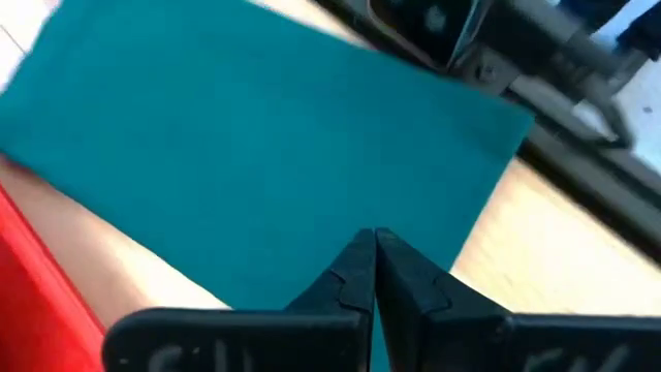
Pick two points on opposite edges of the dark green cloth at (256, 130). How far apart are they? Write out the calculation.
Actual span ~ 13.0 cm
Edge pixels: (198, 282), (298, 24)
Span in pixels = sqrt((298 - 198)**2 + (282 - 24)**2) = 277 px
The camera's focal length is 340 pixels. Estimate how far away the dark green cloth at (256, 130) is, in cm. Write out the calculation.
Distance from the camera = focal length * actual span / span in pixels = 340 * 13.0 / 277 = 16.0 cm
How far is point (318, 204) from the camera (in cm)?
14.4
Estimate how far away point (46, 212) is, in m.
0.161
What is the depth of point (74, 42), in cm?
17.9
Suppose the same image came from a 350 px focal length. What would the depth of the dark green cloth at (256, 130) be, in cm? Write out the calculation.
Distance from the camera = focal length * actual span / span in pixels = 350 * 13.0 / 277 = 16.4 cm
